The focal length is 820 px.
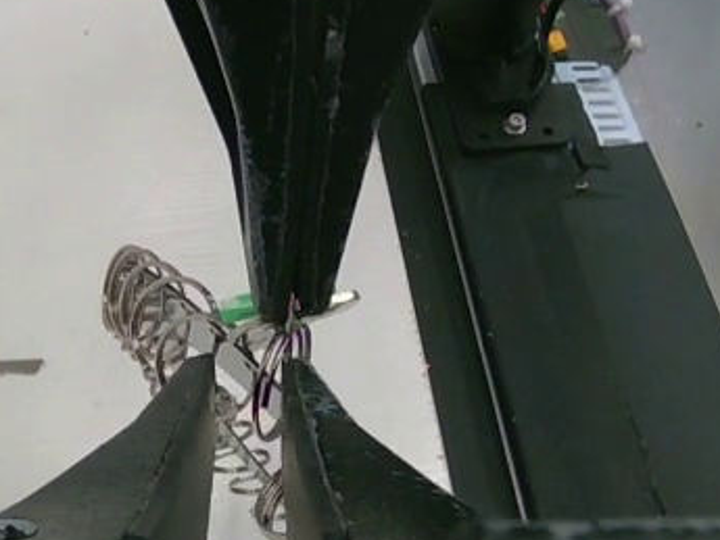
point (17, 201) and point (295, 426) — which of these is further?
point (17, 201)

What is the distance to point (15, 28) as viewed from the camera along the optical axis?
53.3 centimetres

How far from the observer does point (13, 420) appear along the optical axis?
0.396 metres

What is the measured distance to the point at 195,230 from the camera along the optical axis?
1.534 feet

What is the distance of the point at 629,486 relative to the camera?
0.415 meters

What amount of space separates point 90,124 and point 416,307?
23.1 centimetres

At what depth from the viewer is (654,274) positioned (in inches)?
18.98

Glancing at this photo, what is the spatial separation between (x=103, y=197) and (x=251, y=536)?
21.7 cm

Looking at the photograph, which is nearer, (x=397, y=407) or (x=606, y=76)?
(x=397, y=407)

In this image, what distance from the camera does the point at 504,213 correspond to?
494mm

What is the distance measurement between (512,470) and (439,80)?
25.8 cm

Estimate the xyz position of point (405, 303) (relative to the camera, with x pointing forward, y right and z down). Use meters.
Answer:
(0.459, 0.024, 0.019)

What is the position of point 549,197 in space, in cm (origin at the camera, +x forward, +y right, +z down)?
(50.3, 11.0, -4.3)

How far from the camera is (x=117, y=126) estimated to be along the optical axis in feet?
1.642

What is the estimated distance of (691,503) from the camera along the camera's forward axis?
0.414 m

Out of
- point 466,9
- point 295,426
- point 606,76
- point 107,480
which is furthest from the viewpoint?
point 606,76

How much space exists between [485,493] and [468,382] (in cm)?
5.9

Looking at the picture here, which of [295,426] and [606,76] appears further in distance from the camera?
[606,76]

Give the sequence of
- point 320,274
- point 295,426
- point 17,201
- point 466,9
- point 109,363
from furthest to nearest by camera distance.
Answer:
point 466,9, point 17,201, point 109,363, point 320,274, point 295,426

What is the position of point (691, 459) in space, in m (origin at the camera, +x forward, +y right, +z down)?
(0.427, 0.163, 0.094)

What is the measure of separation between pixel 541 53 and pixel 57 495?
1.676ft

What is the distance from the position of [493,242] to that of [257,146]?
0.382 meters

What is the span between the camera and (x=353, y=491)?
0.086m
